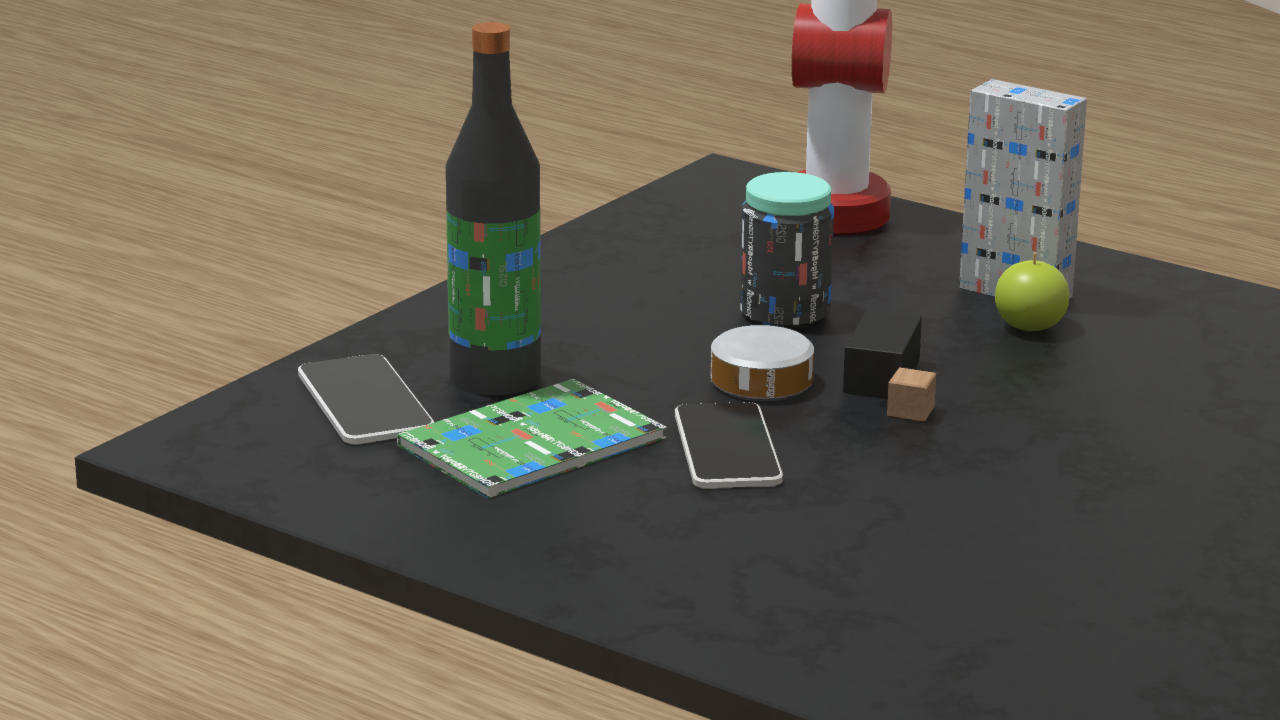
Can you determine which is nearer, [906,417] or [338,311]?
[906,417]

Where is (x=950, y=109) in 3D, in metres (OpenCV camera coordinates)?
(0.549, -0.443, 5.096)

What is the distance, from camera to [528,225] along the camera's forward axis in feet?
7.595

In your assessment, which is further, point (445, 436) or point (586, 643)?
point (445, 436)

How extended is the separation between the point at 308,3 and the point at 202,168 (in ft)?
3.169

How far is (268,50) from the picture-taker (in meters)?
5.380

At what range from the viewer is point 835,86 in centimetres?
266.1

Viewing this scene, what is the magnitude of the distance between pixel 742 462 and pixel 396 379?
1.045 ft

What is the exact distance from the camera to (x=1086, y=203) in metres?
4.663

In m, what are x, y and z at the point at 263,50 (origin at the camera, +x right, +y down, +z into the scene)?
(-0.703, -0.578, 5.380)

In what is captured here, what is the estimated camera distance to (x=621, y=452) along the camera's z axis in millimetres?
2259

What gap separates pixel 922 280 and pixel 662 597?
2.140ft

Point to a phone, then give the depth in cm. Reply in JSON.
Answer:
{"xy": [727, 445], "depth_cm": 225.5}

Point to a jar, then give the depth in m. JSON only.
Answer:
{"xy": [786, 250], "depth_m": 2.458}

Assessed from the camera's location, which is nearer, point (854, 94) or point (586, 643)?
point (586, 643)

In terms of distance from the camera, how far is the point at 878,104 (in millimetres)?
5118

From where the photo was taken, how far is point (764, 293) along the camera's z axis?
2.480m

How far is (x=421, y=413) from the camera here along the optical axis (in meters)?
2.305

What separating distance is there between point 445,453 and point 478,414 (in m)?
0.076
